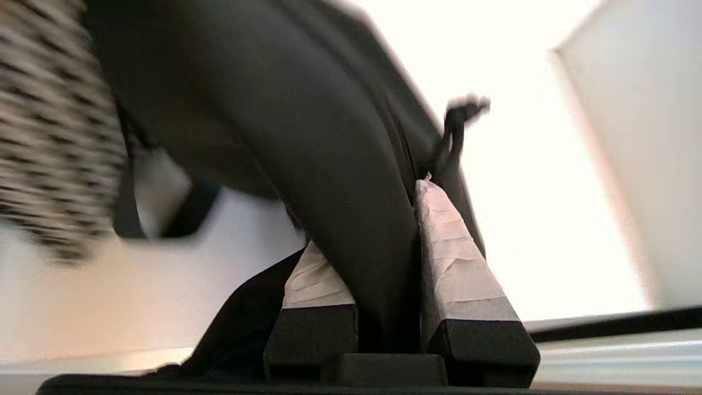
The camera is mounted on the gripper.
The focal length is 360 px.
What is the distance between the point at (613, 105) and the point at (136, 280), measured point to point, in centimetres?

78.2 cm

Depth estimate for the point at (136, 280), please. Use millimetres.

322 mm

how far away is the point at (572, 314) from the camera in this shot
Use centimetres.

45.0 cm

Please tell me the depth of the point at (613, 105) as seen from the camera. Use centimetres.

64.3 cm

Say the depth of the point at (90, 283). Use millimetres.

311 mm

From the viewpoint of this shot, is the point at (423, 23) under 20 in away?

No

